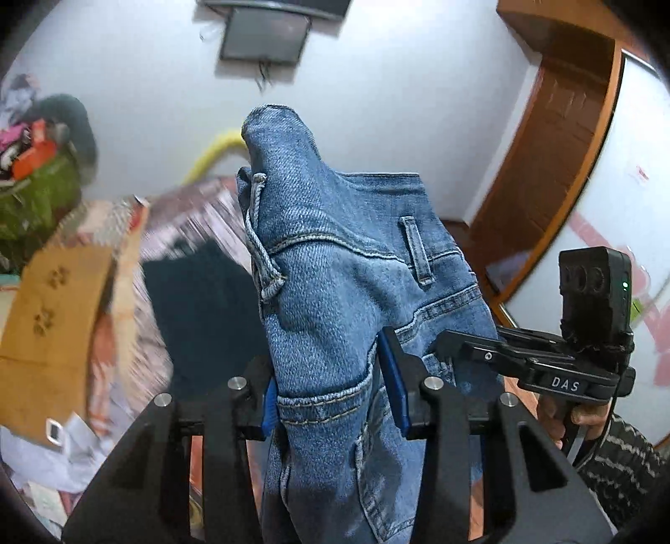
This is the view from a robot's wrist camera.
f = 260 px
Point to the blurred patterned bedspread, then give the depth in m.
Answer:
(192, 217), 0.558 m
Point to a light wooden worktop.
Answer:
I don't see the light wooden worktop anywhere in the frame.
